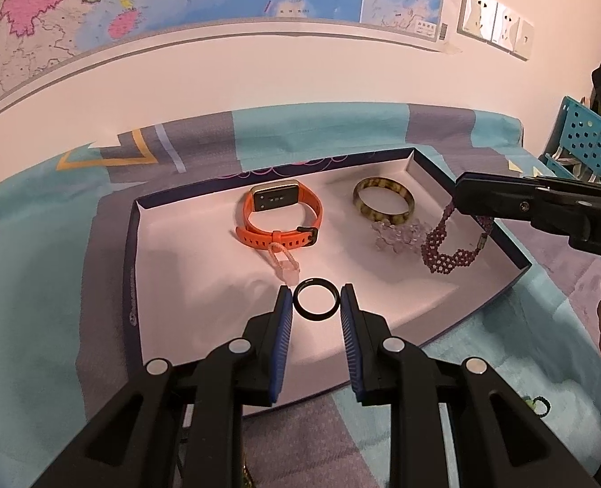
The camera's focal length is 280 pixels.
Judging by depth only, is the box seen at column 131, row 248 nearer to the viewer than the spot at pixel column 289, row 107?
yes
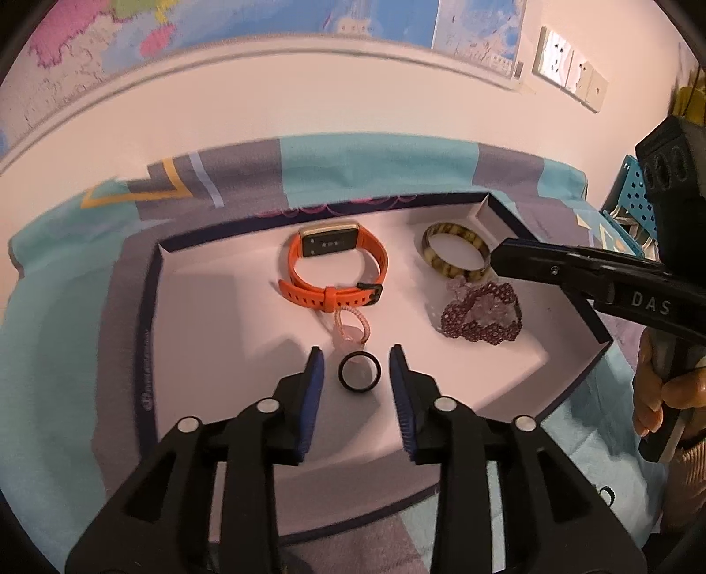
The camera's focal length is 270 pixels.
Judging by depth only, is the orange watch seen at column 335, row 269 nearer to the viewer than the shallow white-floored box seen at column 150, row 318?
no
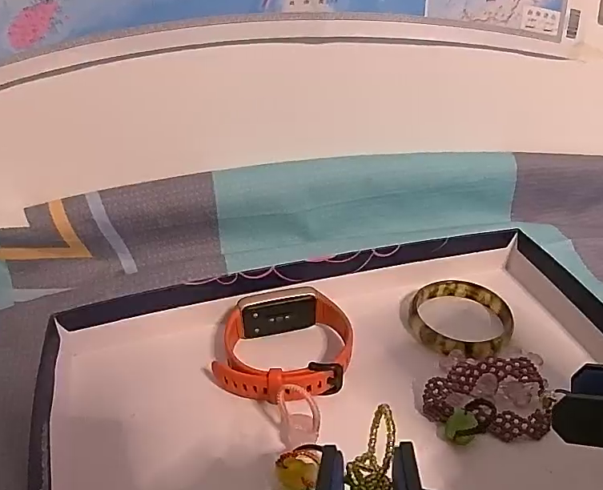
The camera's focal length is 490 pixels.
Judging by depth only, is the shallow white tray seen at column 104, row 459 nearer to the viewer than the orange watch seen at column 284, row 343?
yes
